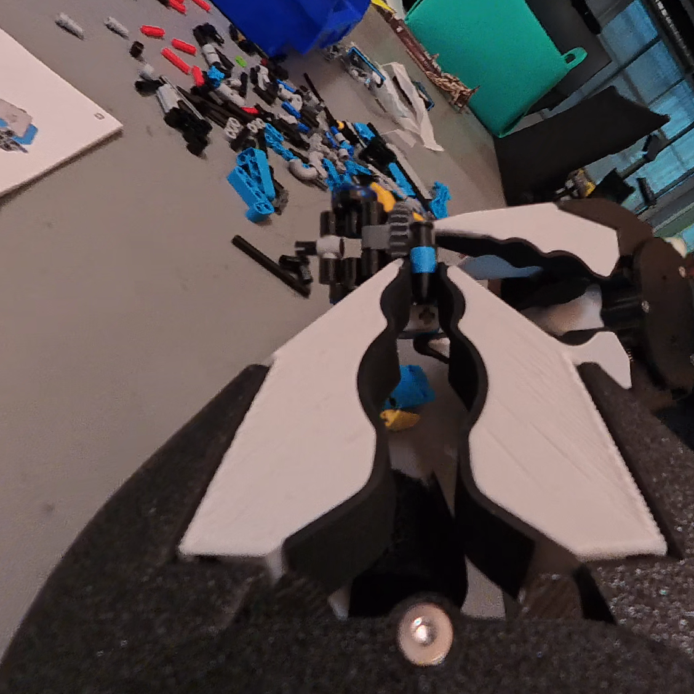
Next, the distance between the spot at pixel (81, 165) and the spot at pixel (285, 66). Measure in centimeters.

29.0 cm

what is distance of the spot at pixel (101, 530) to the camera
Measure in centimeters.

7.4 cm

Can you see whether the spot at pixel (285, 66) or the spot at pixel (64, 649) is farther from the camera?

The spot at pixel (285, 66)

What's the distance to the spot at pixel (119, 496) from the camera position? Measure in centimeters.

7.9 cm

Given the spot at pixel (42, 321) and the spot at pixel (81, 165), return the one farther from the camera.

The spot at pixel (81, 165)

What's the distance to the spot at pixel (154, 185) from the camera position? Measure in centimeters.

24.1 cm

Estimate the real-world distance between the spot at pixel (64, 649) and the spot at pixel (154, 185). Measure in centimeters.

21.5 cm

